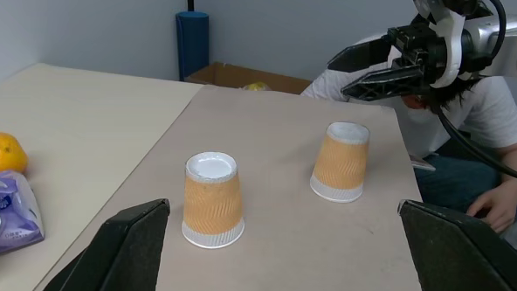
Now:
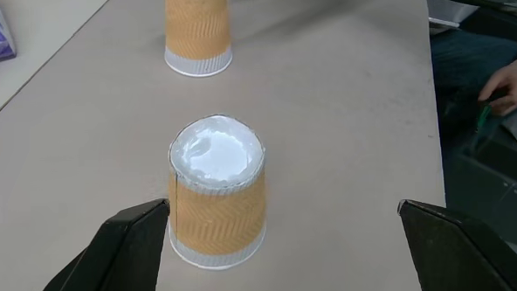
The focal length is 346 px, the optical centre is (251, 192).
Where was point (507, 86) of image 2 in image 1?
[494, 207]
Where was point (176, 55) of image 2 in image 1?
[194, 231]
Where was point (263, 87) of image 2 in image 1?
[276, 255]
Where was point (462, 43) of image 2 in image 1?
[442, 167]
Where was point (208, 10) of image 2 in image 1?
[224, 195]
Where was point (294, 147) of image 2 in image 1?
out of view
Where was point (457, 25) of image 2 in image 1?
[433, 152]
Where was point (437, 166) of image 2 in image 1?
out of view
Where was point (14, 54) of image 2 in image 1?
[43, 237]
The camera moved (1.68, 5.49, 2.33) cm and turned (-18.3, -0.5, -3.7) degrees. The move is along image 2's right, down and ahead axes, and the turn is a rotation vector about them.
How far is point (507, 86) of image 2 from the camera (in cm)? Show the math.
In image 1: (494, 207)
Lens distortion: too large to triangulate
Depth by eye ~ 75.0 cm
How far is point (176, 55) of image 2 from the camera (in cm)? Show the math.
In image 1: (194, 231)
Lens distortion: small
Corrected for the turn = (194, 231) rotated by (18.3, 0.5, 3.7) degrees = (197, 116)
Shift in y = 116 - 55 = 61 px
Pixels from centre = 116 - 192 = -76 px
Depth = (focal length * move down - pixels from centre * move ahead) / shift = (346 * 5.49 - (-76) * 2.33) / 61 = (1899.54 - (-177.08)) / 61 = 2076.62 / 61 = 34.0 cm
